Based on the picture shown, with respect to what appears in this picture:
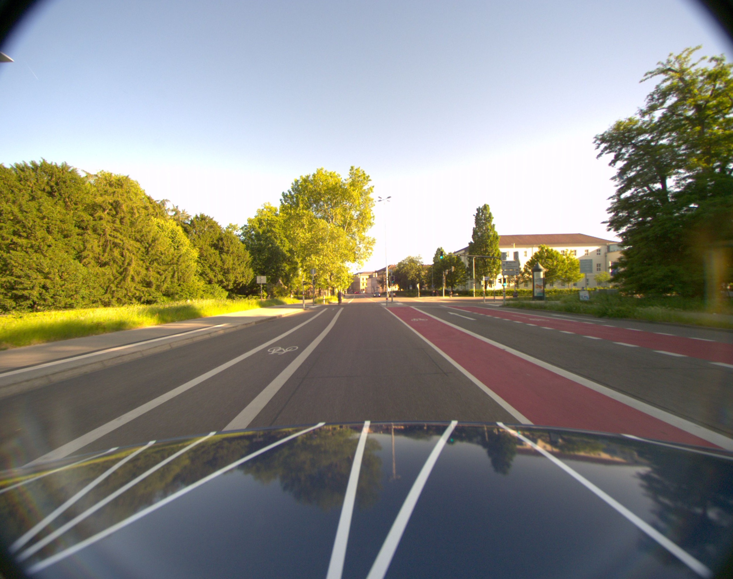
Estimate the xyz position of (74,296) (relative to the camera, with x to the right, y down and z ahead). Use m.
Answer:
(-29.48, 0.46, 25.83)

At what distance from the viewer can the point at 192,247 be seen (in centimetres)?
4141

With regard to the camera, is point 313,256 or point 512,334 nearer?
point 512,334

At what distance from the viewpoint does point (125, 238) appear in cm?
3013

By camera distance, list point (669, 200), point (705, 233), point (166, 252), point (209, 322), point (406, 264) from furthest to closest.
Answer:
point (406, 264) > point (166, 252) > point (669, 200) > point (705, 233) > point (209, 322)

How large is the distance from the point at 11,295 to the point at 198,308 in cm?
1931

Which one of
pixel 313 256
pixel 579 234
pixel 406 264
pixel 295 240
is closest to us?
pixel 313 256

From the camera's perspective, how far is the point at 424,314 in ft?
52.7

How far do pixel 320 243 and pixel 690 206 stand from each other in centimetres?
4691

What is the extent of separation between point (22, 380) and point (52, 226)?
30.8 metres

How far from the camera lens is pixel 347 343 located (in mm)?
8289

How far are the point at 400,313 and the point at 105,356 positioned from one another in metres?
14.3

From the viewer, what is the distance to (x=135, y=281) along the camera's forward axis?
1227 inches

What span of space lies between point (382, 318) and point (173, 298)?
3166 cm

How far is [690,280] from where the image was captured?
56.2 feet

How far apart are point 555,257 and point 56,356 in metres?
71.2

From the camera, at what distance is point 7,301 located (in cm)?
2184

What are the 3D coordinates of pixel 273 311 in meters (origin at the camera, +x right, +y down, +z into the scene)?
(-7.98, 1.63, 21.81)

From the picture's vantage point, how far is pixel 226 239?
45.4 metres

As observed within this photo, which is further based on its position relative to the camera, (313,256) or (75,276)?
(313,256)

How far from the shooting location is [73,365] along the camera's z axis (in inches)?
240

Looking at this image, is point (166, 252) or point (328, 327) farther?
point (166, 252)

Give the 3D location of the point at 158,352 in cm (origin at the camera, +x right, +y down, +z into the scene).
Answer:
(-610, 176, 749)
